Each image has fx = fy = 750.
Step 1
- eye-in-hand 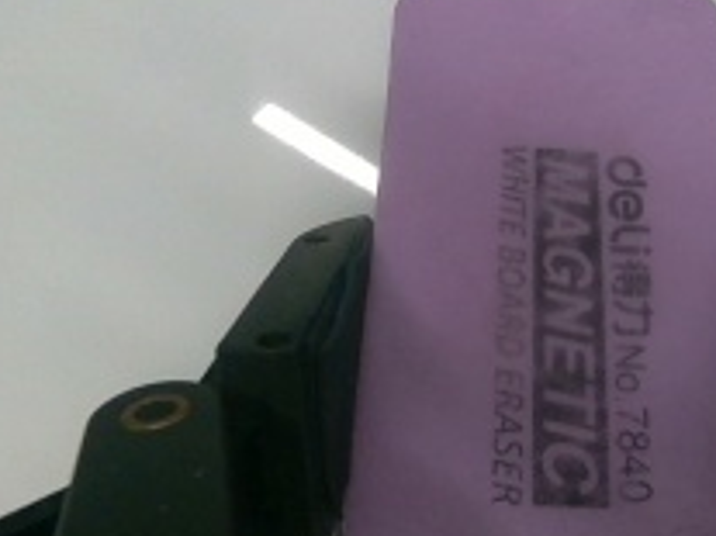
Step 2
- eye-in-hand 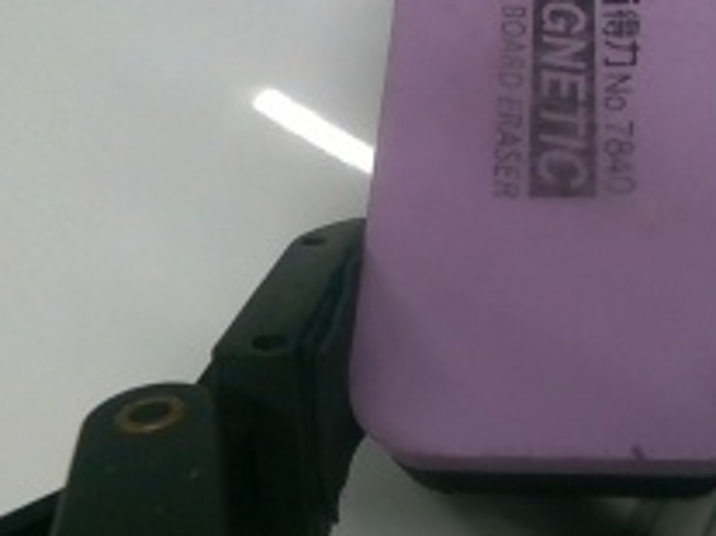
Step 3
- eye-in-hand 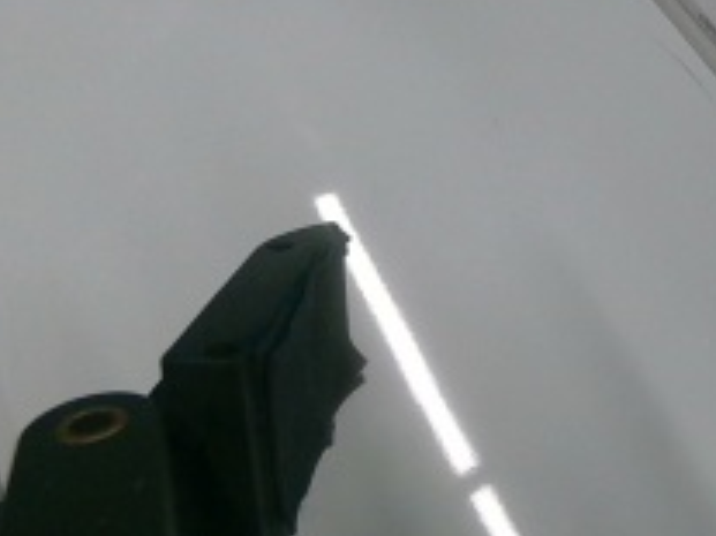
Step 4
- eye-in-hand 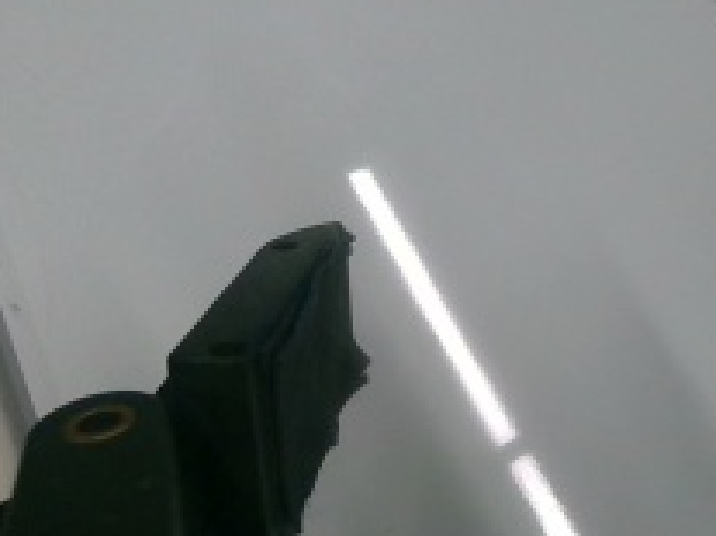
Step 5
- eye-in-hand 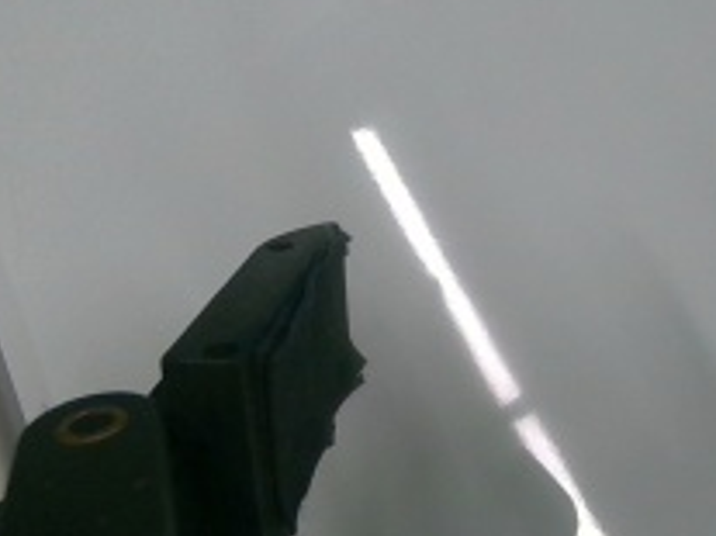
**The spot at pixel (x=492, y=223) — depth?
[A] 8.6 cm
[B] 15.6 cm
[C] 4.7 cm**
B

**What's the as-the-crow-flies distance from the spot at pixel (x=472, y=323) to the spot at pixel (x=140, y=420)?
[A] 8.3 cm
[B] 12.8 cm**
A

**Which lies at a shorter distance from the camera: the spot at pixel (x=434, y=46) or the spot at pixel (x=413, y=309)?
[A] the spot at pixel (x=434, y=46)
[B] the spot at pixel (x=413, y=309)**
B

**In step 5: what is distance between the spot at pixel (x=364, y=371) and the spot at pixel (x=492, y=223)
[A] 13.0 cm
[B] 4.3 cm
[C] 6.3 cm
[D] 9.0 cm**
B

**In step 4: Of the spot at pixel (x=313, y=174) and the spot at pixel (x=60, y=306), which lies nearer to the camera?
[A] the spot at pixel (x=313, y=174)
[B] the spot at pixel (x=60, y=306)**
B

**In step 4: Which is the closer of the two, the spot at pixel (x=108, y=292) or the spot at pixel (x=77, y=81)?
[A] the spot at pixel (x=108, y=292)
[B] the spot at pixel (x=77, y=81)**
A

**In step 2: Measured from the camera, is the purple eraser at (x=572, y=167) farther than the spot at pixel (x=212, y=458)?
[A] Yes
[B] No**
A

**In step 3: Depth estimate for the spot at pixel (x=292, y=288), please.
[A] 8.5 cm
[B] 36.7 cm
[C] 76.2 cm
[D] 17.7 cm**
A

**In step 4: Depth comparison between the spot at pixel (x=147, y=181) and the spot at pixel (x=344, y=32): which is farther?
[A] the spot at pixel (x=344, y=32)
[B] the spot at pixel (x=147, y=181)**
A

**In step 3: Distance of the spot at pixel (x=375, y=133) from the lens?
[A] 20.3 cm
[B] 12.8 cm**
A

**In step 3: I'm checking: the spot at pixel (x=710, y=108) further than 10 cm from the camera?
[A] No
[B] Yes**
B

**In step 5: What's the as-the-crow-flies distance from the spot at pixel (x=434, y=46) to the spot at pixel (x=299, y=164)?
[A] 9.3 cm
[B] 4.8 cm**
B

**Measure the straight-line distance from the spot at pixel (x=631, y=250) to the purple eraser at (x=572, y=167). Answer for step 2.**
1.3 cm

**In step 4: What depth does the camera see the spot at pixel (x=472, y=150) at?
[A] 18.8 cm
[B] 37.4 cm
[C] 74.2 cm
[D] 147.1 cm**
A

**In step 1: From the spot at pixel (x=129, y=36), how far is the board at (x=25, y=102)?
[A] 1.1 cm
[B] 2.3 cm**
B

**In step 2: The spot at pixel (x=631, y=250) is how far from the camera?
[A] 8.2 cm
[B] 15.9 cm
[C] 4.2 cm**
A

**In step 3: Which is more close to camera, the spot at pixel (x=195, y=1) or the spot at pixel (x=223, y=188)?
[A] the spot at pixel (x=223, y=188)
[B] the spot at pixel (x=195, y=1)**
A

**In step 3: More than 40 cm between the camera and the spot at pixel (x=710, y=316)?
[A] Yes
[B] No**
B

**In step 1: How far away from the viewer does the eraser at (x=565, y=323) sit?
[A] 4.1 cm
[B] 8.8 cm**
B

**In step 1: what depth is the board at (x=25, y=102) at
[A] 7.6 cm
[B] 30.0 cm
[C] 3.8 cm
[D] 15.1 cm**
D

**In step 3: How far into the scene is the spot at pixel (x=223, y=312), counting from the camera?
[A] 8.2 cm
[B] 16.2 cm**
A

